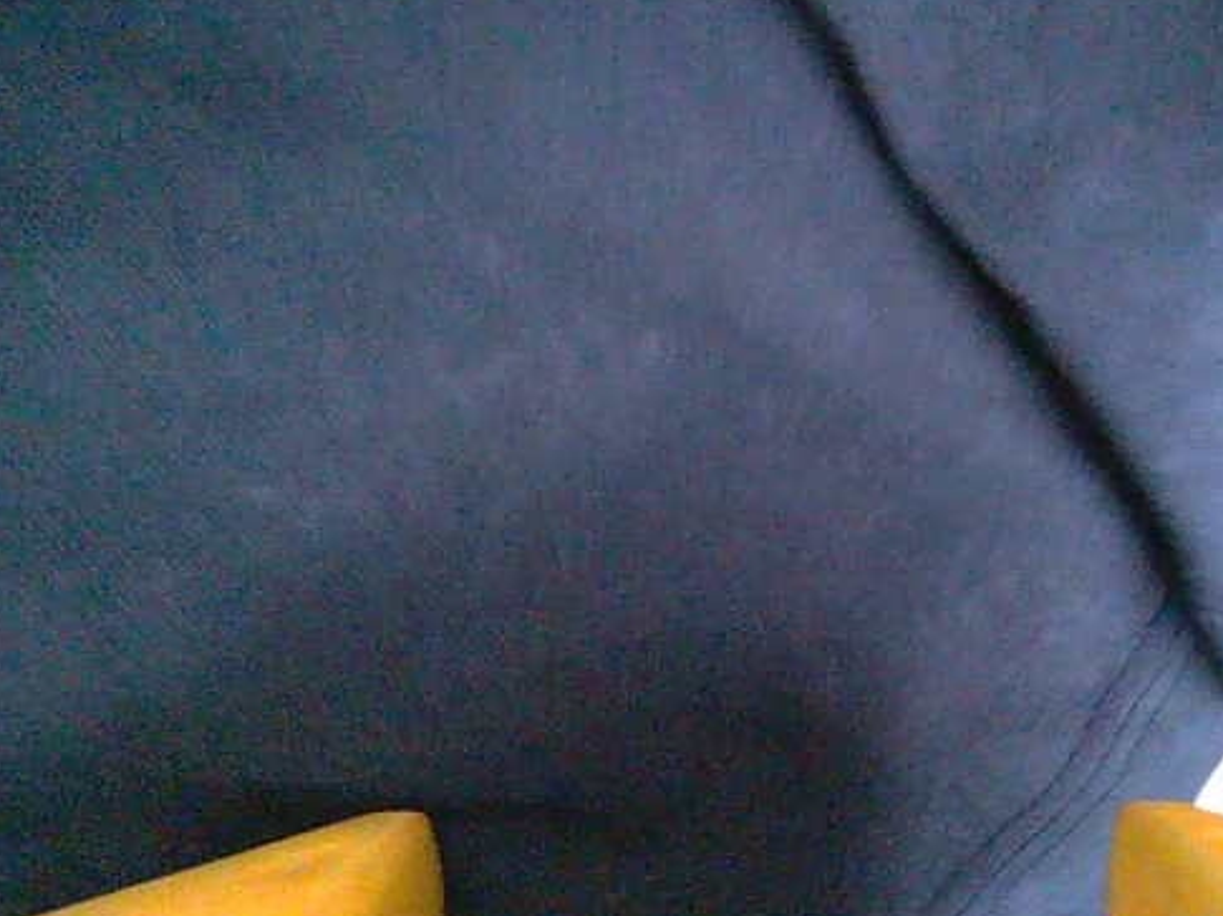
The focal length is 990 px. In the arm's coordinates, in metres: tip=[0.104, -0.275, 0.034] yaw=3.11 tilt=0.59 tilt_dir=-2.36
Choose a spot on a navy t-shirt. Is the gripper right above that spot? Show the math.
Navy t-shirt: pixel (737, 399)
Going straight down, the gripper lands at: (708, 795)
Gap right in the image ≈ 0.004 m
Gap up in the image ≈ 0.044 m
Image right, in the arm's axes = (cos(yaw), sin(yaw)) = (cos(3.11), sin(3.11)) = (-1.000, 0.032)
Image up, in the arm's axes = (-sin(yaw), cos(yaw)) = (-0.032, -1.000)
Move = gap right * image right + gap up * image up = 0.004 * (-1.000, 0.032) + 0.044 * (-0.032, -1.000) = (-0.005, -0.044) m
New position = tip + move = (0.104, -0.275) + (-0.005, -0.044) = (0.099, -0.319) m
Distance to move = sqrt((-0.005)^2 + (-0.044)^2) = 0.044 m
Lined up (within 0.02 m)? 0.044 >= 0.02, so no
